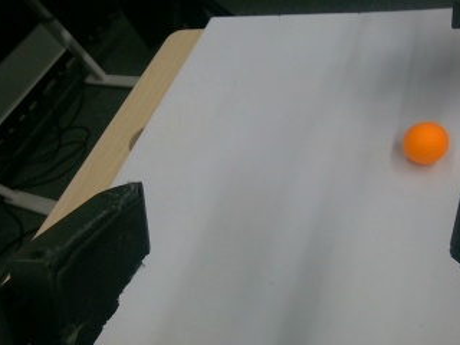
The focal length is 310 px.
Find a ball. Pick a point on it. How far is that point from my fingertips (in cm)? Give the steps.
Where the fingertips would meet: pixel (298, 193), depth ≈ 11.4 cm
Ball: pixel (426, 143), depth ≈ 28.5 cm
Ahead = object depth − fingertip depth = 28.5 − 11.4 = 17.1 cm
Right of the fingertips ≈ 13.2 cm
Down from the fingertips ≈ -3.5 cm
Total distance = √(ahead² + right² + down²) = √(17.1² + 13.2² + (-3.5)²) = 21.9 cm
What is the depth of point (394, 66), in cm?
38.5
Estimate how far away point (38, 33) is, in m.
1.50
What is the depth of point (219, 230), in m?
0.33
